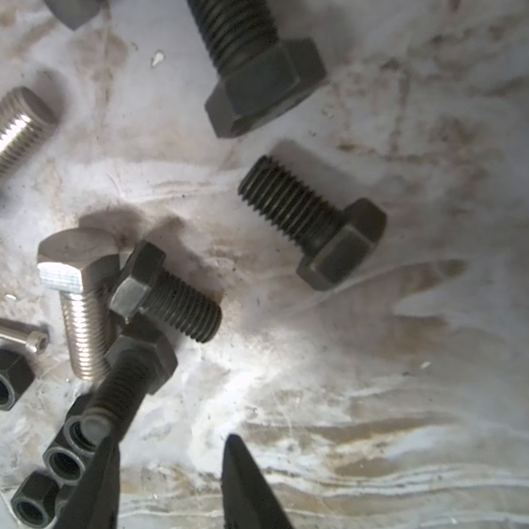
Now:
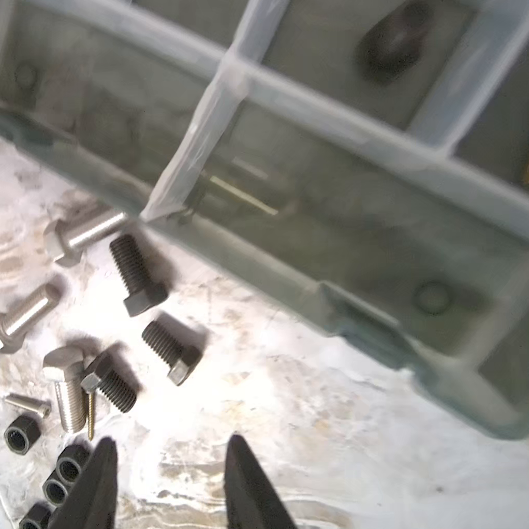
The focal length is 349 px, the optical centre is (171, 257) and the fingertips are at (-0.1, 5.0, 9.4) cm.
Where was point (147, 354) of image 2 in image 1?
[242, 231]
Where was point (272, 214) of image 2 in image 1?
out of view
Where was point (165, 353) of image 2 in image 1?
[298, 225]
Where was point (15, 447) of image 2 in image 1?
out of view
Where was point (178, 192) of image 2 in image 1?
out of view
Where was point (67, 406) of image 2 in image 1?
[82, 337]
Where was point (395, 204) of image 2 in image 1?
out of view
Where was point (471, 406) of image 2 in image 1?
out of view
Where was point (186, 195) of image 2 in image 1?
out of view
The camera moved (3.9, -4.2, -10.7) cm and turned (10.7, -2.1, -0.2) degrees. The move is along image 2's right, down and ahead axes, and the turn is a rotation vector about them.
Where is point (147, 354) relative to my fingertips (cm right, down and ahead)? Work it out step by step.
Same point in image 1: (242, 231)
Lens distortion: small
Corrected for the turn = (242, 231) rotated by (-10.7, 2.1, 0.2) degrees = (256, 297)
Disparity in x = 256 - 147 = 109 px
Pixels from centre = 256 - 171 = 85 px
Depth = (focal length · move right - pixels from centre · move ahead) / disparity = (349 · 3.9 - 85 · (-10.7)) / 109 = (1361.1 - (-909.5)) / 109 = 2270.6 / 109 = 20.8 cm
Right of the camera ≈ -1.5 cm
Down from the camera ≈ 5.4 cm
From the fingertips = (right, down, depth) - fingertips = (-1.5, 5.4, 20.8) - (-0.1, 5.0, 9.4) = (-1.4, 0.4, 11.4) cm
Is that point where the fingertips would close? no
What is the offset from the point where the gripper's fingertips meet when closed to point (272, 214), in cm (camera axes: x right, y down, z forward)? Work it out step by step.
Same point in image 1: out of view, so can't triangulate
Depth ≈ 17.7 cm
Right of the camera ≈ 5.1 cm
Down from the camera ≈ -2.0 cm
From the fingertips = (right, down, depth) - fingertips = (5.1, -2.0, 17.7) - (-0.1, 5.0, 9.4) = (5.2, -7.0, 8.3) cm
Is that point where the fingertips would close? no
